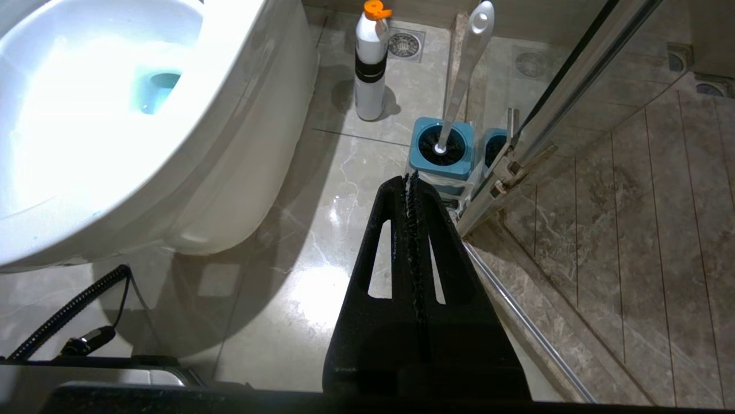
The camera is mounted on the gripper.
The distance from the camera to the glossy marble floor @ (298, 230) is 72.6cm.
The distance between the lens and the cleaner @ (368, 64) is 66.6cm.
Relative to the camera, the toilet bowl @ (171, 133) sits at a depth of 34.8cm.
The toilet brush @ (463, 69) is at a depth of 43.1cm.
In this image, the depth of point (557, 171) is roughly 76.7cm.
From the viewpoint of this photo, point (35, 119) is 47.6cm away.
The toilet bowl @ (171, 133) and the glossy marble floor @ (298, 230) are 39.9cm apart.
Of point (634, 123) and point (126, 159), the one sitting further away is point (634, 123).
